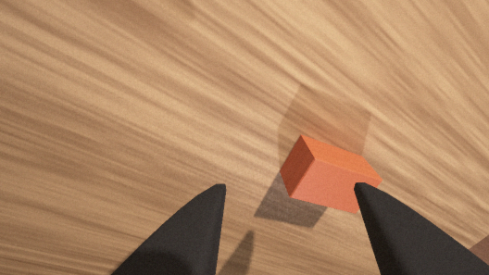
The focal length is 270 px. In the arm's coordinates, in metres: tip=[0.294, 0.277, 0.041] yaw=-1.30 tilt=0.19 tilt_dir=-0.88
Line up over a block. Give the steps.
Block: at (326, 174)
Spot straight below the gripper: (267, 128)
Offset right in the picture: about 0.027 m
Offset up in the picture: about -0.016 m
Picture right, in the arm's axes = (cos(yaw), sin(yaw)) = (cos(-1.30), sin(-1.30)) = (0.267, -0.964)
Picture up, in the arm's axes = (-sin(yaw), cos(yaw)) = (0.964, 0.267)
Move = offset right * picture right + offset up * picture up = 0.027 * (0.267, -0.964) + (-0.016) * (0.964, 0.267) = (-0.008, -0.030) m
Goal = tip + move = (0.294, 0.277) + (-0.008, -0.030) = (0.286, 0.247) m
Length of the move = sqrt((-0.008)^2 + (-0.030)^2) = 0.031 m
Lined up to begin with (within 0.02 m)? 0.031 >= 0.02, so no
